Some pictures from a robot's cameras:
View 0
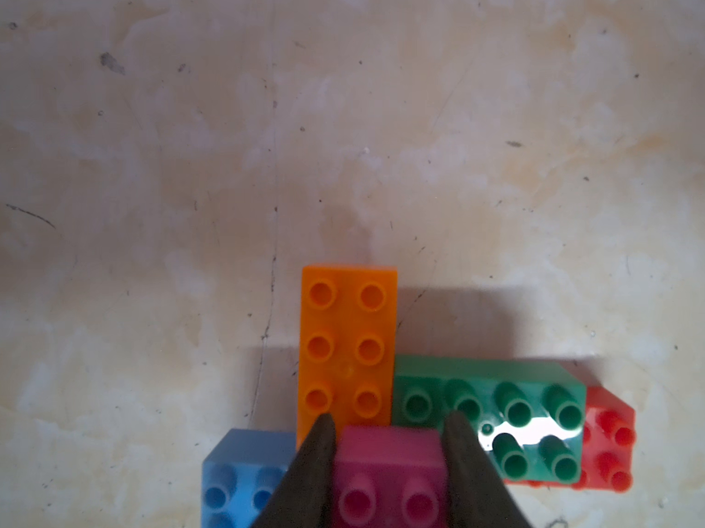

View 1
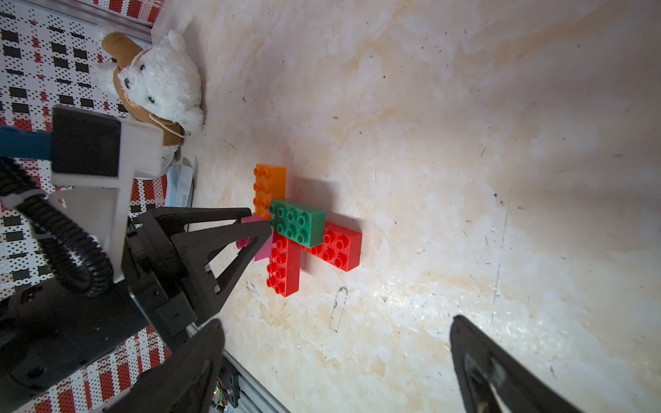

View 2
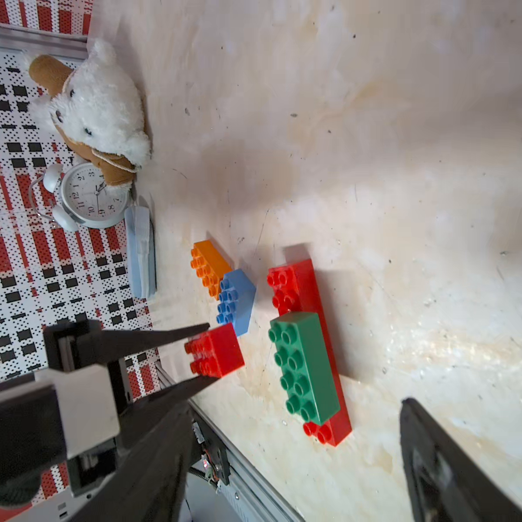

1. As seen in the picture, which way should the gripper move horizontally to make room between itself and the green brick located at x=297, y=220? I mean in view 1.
right
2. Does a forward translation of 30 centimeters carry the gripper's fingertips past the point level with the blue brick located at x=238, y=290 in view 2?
yes
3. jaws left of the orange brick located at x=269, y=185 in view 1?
no
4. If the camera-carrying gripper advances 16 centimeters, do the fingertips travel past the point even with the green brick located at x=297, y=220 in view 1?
yes
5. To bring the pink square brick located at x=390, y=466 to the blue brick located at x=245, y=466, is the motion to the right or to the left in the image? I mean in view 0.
left
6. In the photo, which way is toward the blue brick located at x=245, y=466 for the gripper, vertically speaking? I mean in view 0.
down
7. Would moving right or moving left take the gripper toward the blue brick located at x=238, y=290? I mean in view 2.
left
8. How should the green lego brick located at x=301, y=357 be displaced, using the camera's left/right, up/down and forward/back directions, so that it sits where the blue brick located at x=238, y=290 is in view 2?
left 5.7 centimeters, up 3.0 centimeters and forward 9.4 centimeters
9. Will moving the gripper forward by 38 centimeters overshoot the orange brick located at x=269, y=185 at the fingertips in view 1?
yes
